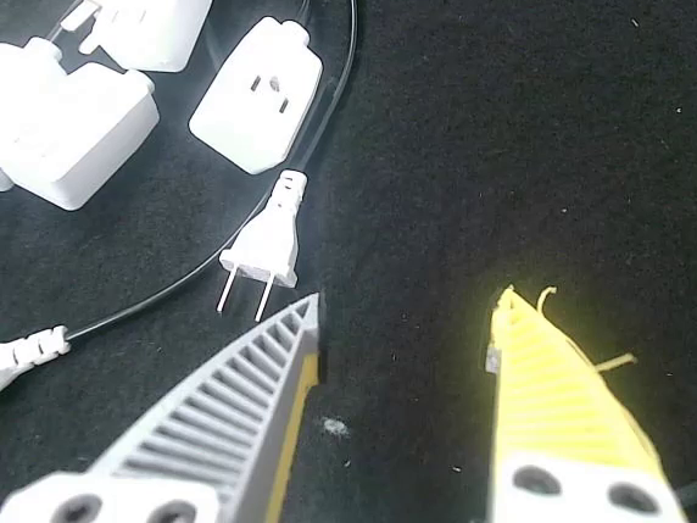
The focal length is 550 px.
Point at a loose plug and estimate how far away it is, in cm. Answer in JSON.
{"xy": [262, 257], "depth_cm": 17.3}
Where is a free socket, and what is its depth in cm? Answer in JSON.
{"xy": [257, 95], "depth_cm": 18.4}
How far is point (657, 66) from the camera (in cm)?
22.5
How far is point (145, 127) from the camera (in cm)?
20.1
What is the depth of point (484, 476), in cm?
15.9
